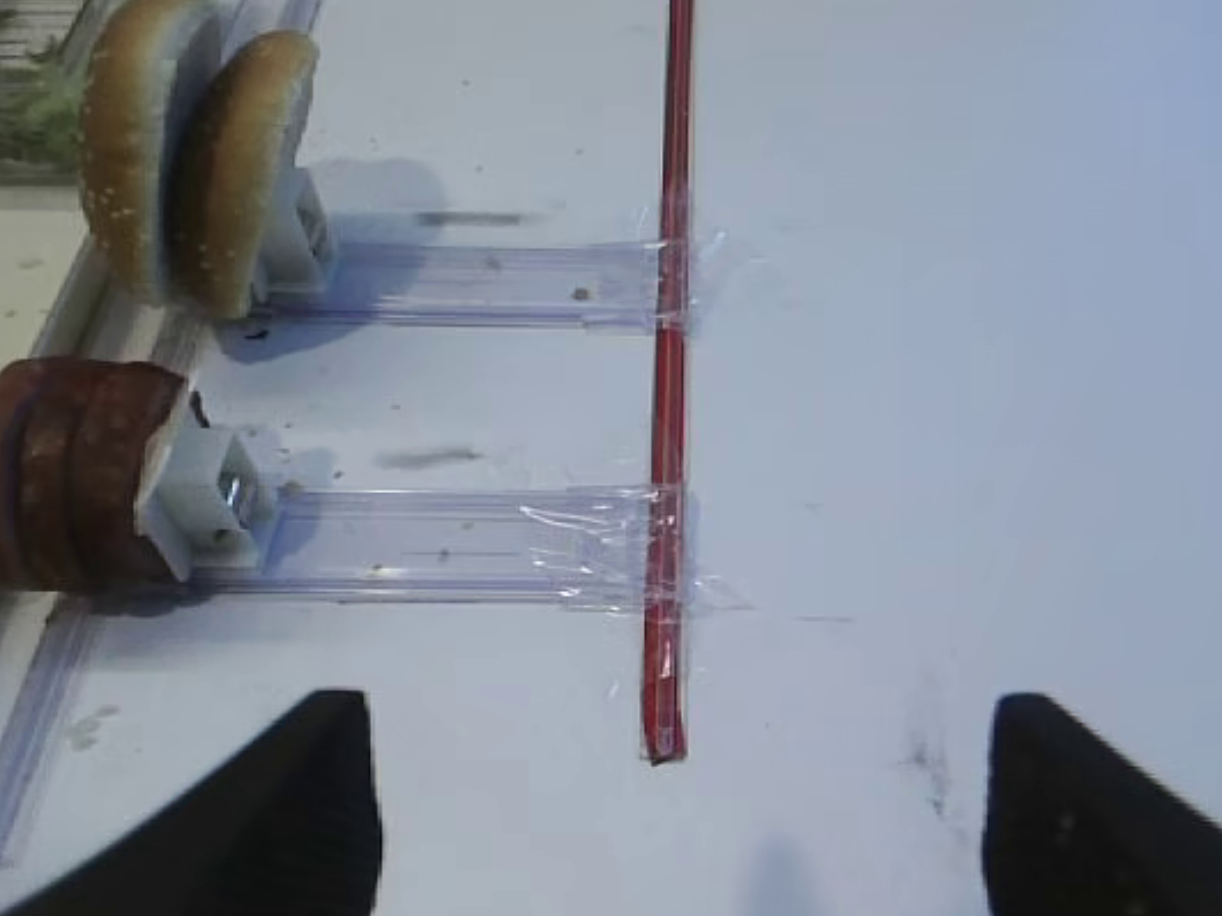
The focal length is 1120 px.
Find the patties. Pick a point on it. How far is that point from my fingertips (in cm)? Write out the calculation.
Where the fingertips would meet: pixel (681, 778), depth ≈ 11.9 cm
Patties: pixel (70, 468), depth ≈ 28.4 cm
Forward = object depth - fingertip depth = 28.4 - 11.9 = 16.5 cm
Right of the fingertips ≈ -15.3 cm
Down from the fingertips ≈ -3.3 cm
Straight-line distance = √(forward² + right² + down²) = √(16.5² + (-15.3)² + (-3.3)²) = 22.7 cm
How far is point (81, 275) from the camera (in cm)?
37.3
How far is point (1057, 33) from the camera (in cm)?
49.8
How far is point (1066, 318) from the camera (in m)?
0.39
